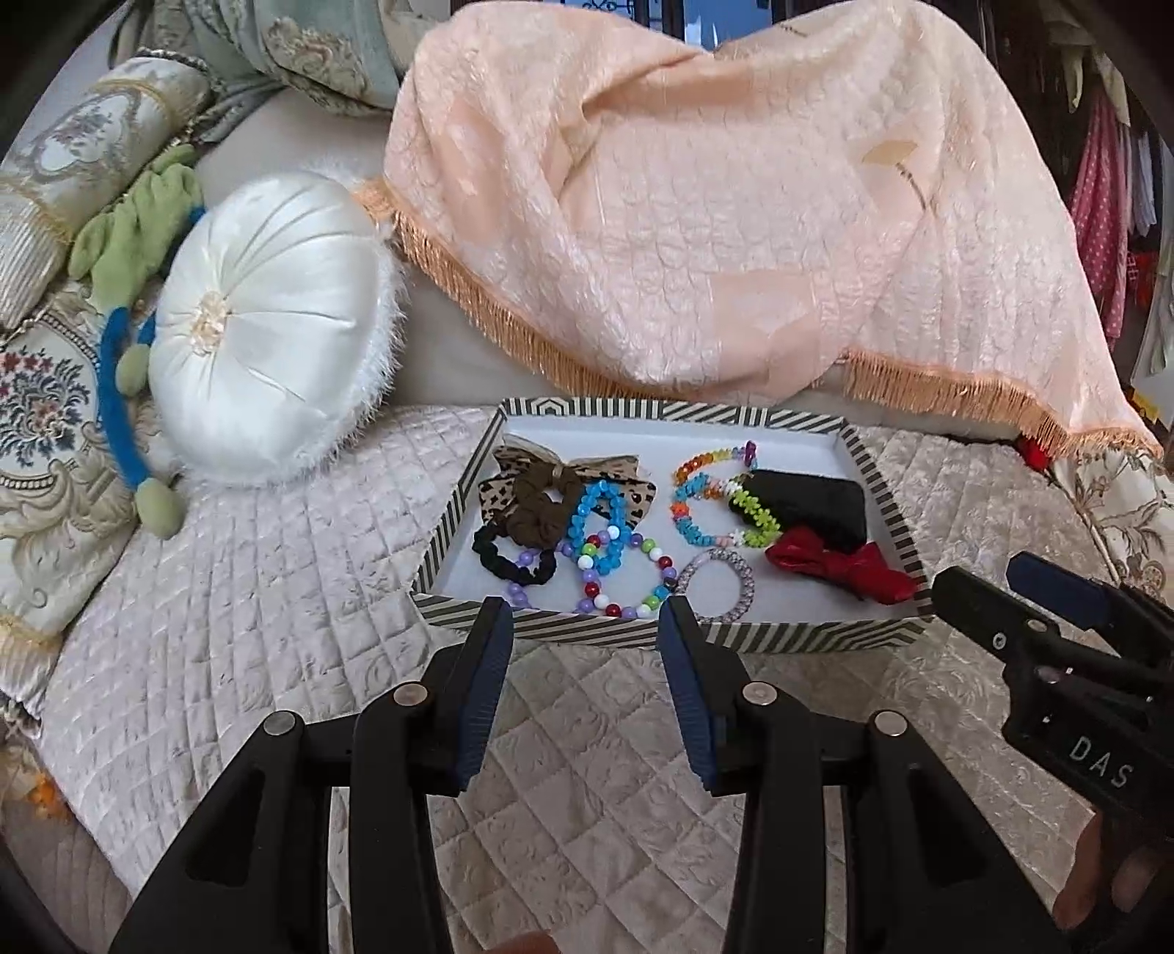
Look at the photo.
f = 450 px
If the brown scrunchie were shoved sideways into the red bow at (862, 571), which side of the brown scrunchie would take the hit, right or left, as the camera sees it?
Right

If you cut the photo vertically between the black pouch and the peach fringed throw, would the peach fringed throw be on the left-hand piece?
Yes

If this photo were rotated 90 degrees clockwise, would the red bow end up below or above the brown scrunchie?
Below

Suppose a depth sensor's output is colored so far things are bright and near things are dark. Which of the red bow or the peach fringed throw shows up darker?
The red bow

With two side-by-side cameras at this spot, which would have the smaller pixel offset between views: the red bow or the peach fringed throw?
The peach fringed throw

